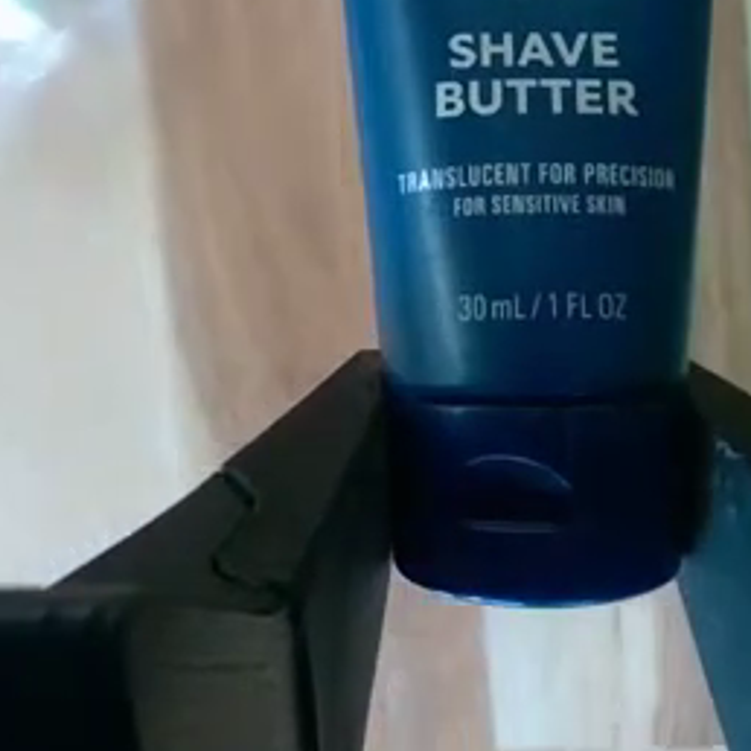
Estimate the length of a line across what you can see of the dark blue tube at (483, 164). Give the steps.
Actual size ~ 3.1 cm
Opposite edges: (362, 164), (700, 164)
Size in pixels = 700 - 362 = 338 px
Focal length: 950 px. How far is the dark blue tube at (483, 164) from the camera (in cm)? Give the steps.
Depth = focal length * actual size / size in pixels = 950 * 3.1 / 338 = 8.7 cm
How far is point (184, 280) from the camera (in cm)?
14.0
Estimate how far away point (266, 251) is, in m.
0.138
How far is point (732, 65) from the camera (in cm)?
12.9
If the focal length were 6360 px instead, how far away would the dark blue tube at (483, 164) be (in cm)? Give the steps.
Depth = focal length * actual size / size in pixels = 6360 * 3.1 / 338 = 58.3 cm
